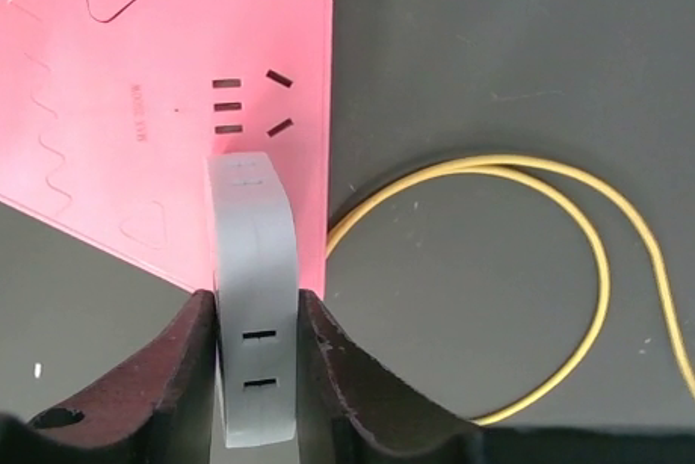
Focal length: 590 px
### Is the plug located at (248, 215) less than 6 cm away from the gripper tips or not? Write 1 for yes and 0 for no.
1

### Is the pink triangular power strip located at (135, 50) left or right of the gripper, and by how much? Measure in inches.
Left: 1.2 in.

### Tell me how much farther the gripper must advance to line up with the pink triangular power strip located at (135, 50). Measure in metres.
0.049 m.

